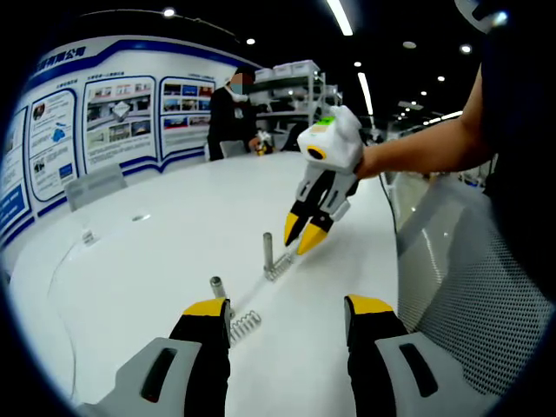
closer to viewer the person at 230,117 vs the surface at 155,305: The surface at 155,305.
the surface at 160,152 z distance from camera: 72.6in.
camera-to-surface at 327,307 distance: 7.6in.
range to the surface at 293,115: 86.5in.
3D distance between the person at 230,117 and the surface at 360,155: 56.2in.
